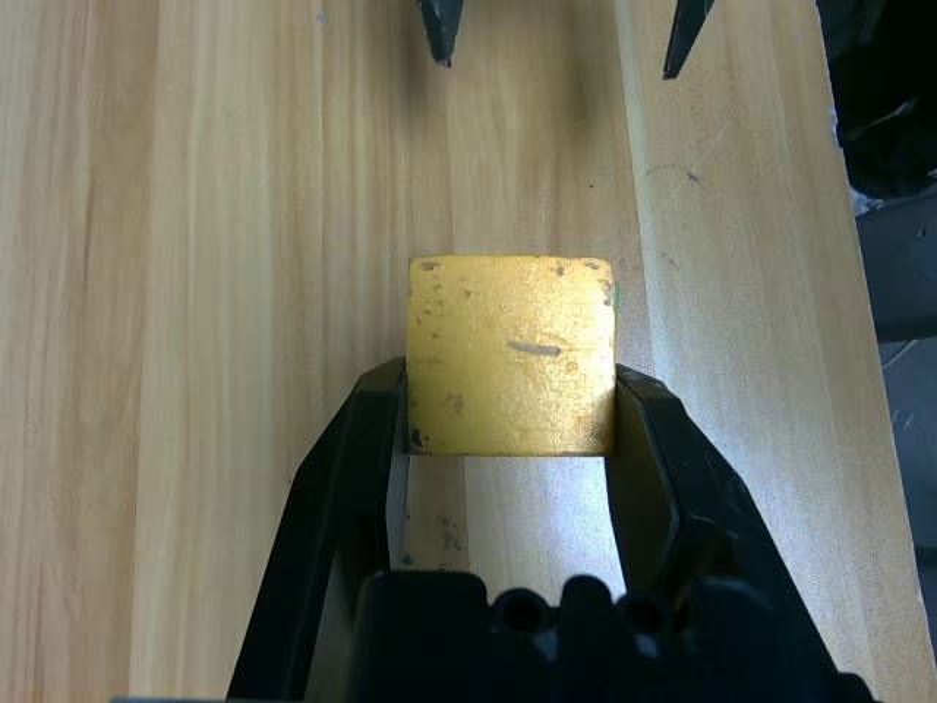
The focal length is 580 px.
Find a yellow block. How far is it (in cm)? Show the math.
Location: (508, 333)
Opposite edges: (407, 355), (612, 355)
Span in the image = 612 - 407 = 205 px
Physical span: about 3.9 cm
Distance from the camera = focal length * physical span / span in the image = 580 * 3.9 / 205 = 11.0 cm
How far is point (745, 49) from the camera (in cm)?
25.6
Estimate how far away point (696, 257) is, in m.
0.241
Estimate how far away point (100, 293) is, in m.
0.256
